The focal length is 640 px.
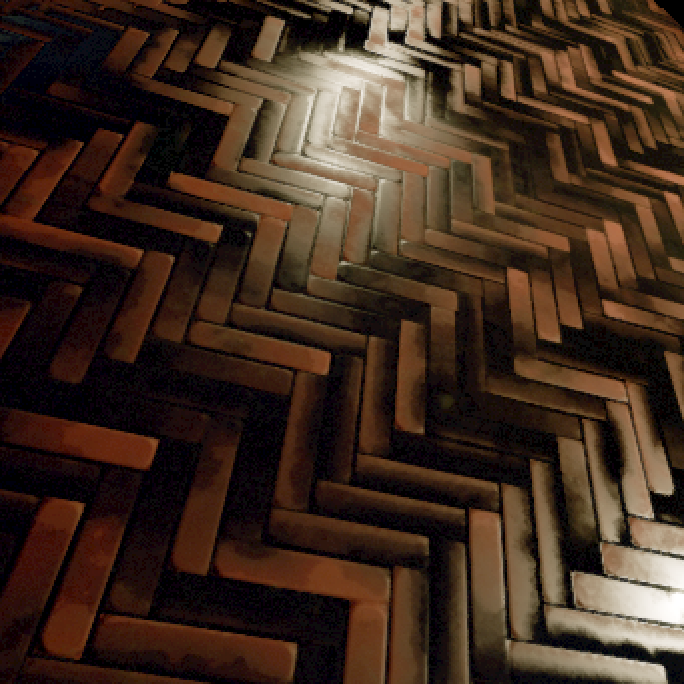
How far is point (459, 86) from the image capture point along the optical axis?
8.79 ft

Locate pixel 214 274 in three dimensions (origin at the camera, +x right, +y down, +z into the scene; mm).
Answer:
(-325, -174, 1691)

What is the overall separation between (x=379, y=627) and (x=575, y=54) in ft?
10.1

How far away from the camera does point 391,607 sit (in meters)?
1.25

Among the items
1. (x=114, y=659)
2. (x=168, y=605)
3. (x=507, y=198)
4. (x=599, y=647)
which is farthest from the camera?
(x=507, y=198)

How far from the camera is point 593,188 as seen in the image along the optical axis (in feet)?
8.01

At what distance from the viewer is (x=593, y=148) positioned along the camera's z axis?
2.64 m

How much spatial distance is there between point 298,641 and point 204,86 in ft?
5.88

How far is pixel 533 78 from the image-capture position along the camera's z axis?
2.92m

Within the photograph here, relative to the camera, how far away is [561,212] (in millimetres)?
2277

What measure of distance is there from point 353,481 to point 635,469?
76 cm

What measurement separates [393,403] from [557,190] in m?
1.28

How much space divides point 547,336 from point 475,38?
1.85 m

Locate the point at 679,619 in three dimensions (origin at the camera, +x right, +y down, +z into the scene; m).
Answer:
(0.76, 0.62, 1.37)

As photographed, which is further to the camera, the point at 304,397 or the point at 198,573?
the point at 304,397

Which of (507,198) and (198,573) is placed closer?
(198,573)

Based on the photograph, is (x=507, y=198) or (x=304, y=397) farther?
(x=507, y=198)

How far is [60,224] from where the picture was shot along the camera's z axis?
1.68 m

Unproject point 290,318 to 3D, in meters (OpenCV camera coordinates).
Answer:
(-0.13, -0.06, 1.66)

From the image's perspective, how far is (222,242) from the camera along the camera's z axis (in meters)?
1.77

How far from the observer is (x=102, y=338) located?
1.49 metres

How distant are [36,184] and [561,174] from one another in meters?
1.82

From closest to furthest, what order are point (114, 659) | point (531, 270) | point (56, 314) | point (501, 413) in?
point (114, 659) → point (56, 314) → point (501, 413) → point (531, 270)
